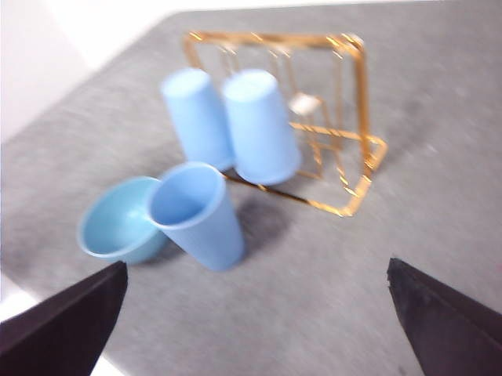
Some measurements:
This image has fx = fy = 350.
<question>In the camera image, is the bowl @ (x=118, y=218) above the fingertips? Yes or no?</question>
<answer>Yes</answer>
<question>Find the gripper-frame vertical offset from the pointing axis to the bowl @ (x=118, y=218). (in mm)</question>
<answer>Down by 141 millimeters</answer>
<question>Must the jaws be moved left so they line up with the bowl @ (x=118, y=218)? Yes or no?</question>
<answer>Yes</answer>
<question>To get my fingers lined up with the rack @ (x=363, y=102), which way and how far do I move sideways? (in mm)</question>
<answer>Right by 106 millimeters</answer>
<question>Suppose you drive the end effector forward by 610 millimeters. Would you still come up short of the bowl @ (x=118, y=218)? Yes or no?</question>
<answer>No</answer>
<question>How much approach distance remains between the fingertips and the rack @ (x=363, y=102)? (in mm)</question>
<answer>258 millimeters</answer>
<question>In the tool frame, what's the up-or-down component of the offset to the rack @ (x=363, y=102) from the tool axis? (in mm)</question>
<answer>Up by 23 millimeters</answer>
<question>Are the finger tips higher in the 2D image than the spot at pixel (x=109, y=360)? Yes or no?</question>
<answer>Yes</answer>
